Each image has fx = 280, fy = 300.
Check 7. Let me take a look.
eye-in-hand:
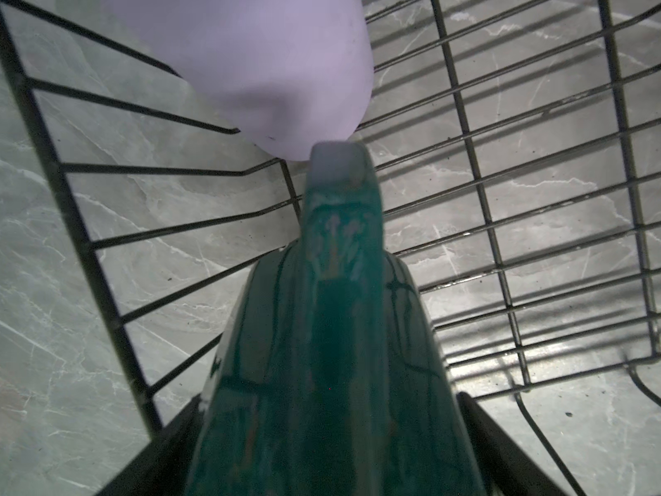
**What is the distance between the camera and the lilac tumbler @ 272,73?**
Relative to the camera, the lilac tumbler @ 272,73 sits at a depth of 8.9 cm.

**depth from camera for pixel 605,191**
Judging by eye, pixel 605,191 is 17.2 cm from the camera.

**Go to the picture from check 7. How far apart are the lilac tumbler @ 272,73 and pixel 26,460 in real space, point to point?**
Measured point to point, the lilac tumbler @ 272,73 and pixel 26,460 are 40.3 cm apart.

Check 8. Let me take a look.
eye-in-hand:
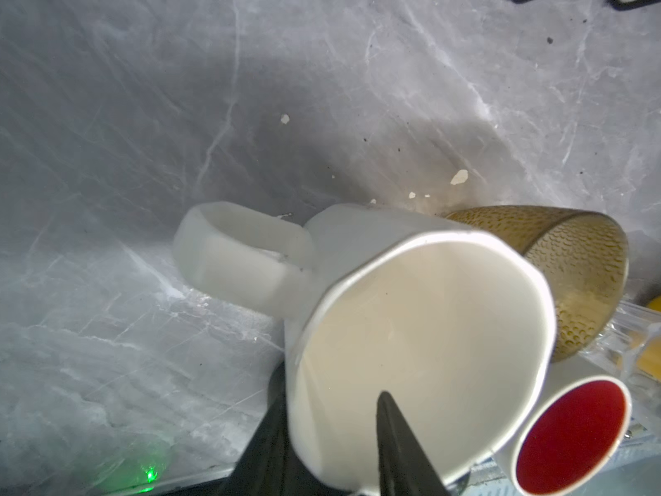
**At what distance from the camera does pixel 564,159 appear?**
From the lens, pixel 564,159 is about 19.9 cm away.

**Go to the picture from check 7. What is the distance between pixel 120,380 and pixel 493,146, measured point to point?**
The Euclidean distance from pixel 120,380 to pixel 493,146 measures 33.7 cm.

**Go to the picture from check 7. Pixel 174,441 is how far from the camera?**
Relative to the camera, pixel 174,441 sits at a depth of 7.0 cm.

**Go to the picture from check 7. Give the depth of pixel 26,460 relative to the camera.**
Pixel 26,460 lies at roughly 26.5 cm from the camera.

